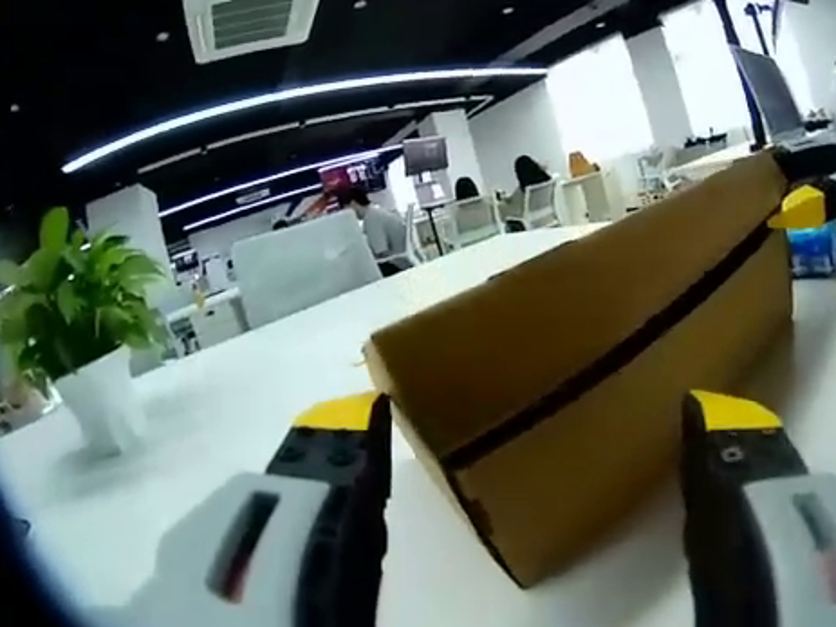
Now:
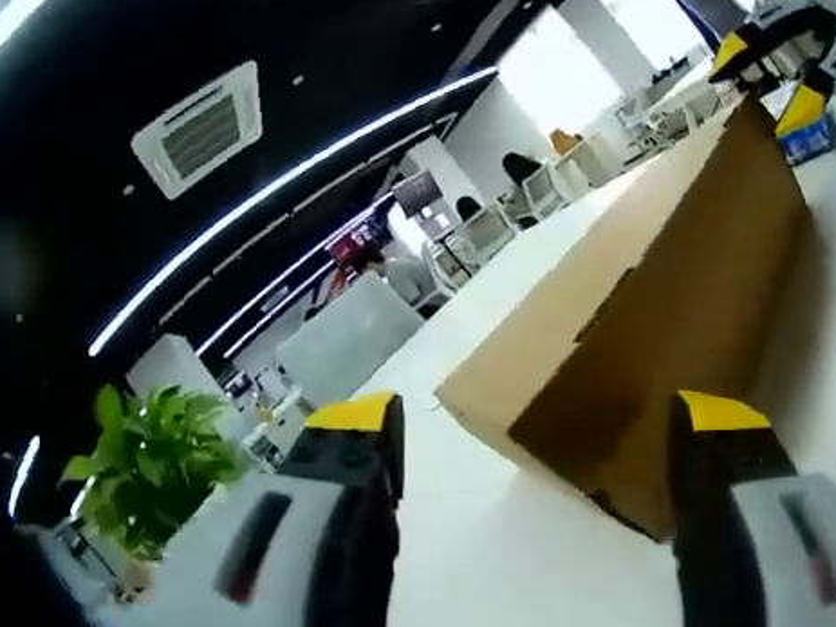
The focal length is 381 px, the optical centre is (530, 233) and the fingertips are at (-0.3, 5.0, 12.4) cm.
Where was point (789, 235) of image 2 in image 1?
[769, 336]
